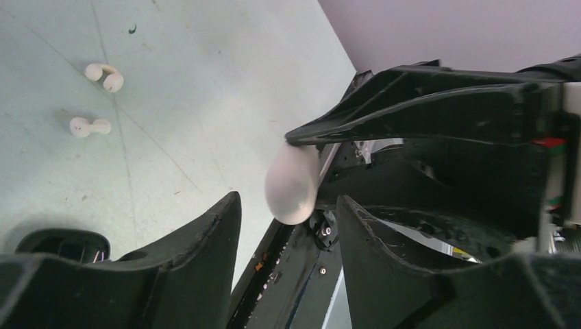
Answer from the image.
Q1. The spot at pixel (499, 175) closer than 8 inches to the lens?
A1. yep

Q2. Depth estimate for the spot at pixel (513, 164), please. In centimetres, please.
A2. 12.3 centimetres

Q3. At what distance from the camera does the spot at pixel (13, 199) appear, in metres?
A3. 0.198 metres

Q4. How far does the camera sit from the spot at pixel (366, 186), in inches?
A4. 7.3 inches

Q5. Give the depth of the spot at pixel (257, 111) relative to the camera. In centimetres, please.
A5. 38.2 centimetres

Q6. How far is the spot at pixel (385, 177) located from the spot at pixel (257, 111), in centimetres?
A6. 23.4 centimetres

